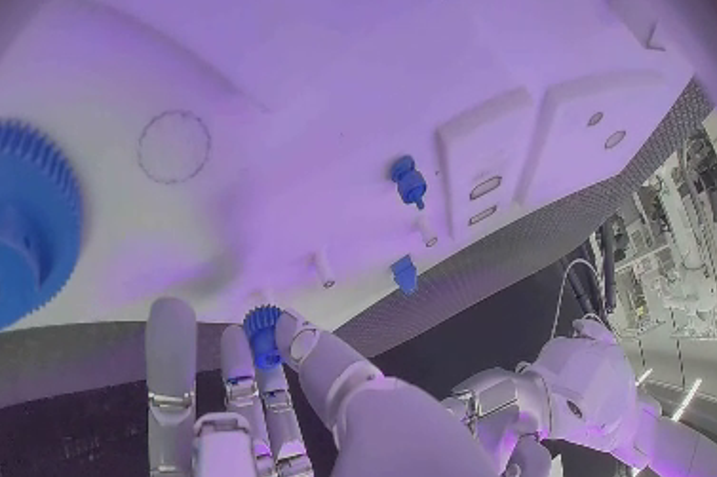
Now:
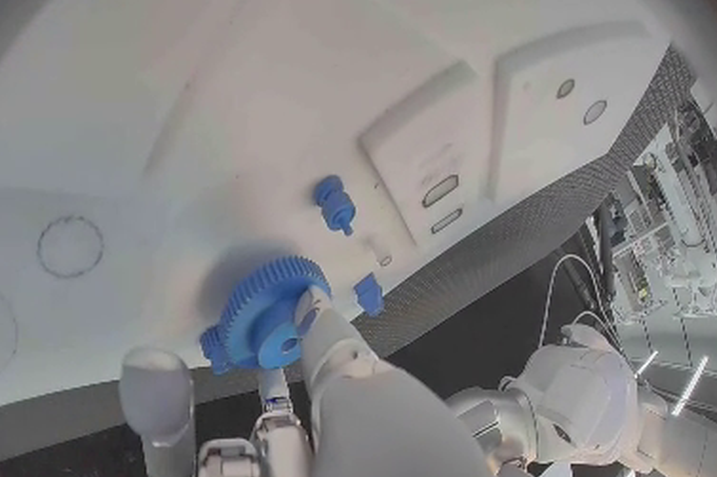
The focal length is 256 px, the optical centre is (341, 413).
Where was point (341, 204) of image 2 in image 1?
[415, 181]
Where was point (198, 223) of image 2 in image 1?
[296, 167]
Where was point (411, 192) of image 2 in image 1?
[464, 184]
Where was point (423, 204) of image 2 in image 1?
[470, 196]
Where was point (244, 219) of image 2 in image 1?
[332, 176]
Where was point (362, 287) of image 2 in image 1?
[399, 267]
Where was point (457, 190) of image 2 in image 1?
[498, 190]
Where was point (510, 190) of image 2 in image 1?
[535, 197]
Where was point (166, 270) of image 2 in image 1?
[251, 207]
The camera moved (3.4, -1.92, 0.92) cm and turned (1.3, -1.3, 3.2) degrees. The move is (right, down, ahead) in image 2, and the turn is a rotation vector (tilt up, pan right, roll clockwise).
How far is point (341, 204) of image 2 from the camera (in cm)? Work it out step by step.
Same point in image 1: (415, 181)
Lens distortion: too large to triangulate
Depth: about 9.5 cm
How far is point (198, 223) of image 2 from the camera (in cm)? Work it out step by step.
Same point in image 1: (296, 167)
Lens distortion: too large to triangulate
Depth: about 8.0 cm
